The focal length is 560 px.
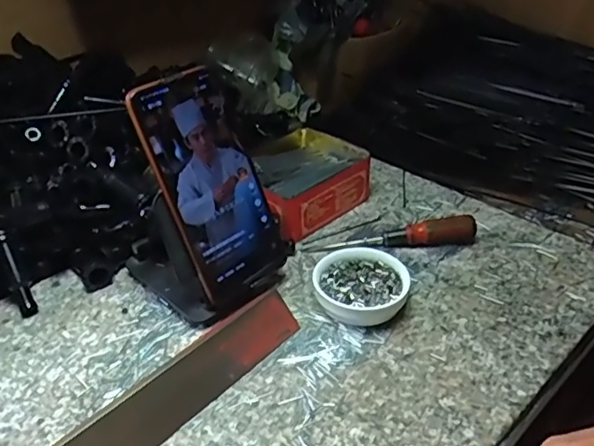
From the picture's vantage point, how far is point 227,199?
16.86 inches

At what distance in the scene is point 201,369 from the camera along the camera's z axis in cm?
37.5

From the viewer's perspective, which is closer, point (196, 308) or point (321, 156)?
point (196, 308)

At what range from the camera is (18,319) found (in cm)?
44.4

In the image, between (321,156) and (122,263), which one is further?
(321,156)

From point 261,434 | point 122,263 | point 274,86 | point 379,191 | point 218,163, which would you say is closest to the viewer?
point 261,434

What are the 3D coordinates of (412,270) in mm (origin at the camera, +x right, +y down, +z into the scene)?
(100, 41, 487)

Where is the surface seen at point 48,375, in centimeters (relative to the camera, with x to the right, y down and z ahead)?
(-17.5, 10.7, 39.6)

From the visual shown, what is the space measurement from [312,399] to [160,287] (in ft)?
0.519

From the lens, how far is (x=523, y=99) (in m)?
0.674

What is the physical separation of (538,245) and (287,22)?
0.478 meters

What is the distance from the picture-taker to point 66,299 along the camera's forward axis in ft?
1.522

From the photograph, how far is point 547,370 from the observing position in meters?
0.388

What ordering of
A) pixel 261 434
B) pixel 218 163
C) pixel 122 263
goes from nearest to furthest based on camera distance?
pixel 261 434 → pixel 218 163 → pixel 122 263

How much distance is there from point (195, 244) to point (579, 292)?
308 millimetres

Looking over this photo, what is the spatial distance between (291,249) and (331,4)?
1.363 ft

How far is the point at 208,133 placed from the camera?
0.417 meters

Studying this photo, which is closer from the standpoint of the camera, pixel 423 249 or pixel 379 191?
pixel 423 249

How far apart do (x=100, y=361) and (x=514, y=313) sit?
1.024 ft

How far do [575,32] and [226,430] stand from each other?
0.797m

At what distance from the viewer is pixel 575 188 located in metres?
0.586

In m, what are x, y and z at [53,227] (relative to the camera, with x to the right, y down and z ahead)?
(-0.202, 0.004, 0.467)

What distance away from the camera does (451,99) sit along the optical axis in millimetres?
708
